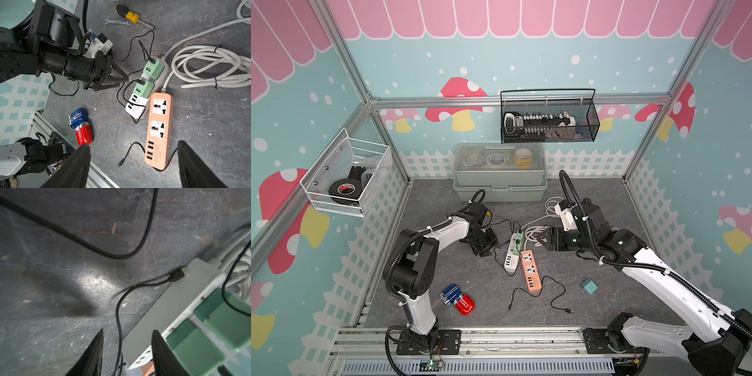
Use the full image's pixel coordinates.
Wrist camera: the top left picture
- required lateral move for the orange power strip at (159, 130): Right.
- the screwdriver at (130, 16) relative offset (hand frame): Left by 0.9 centimeters, up by 10.3 centimeters and forward by 38.8 centimeters.
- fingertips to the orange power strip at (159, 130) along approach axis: 14.5 centimeters.
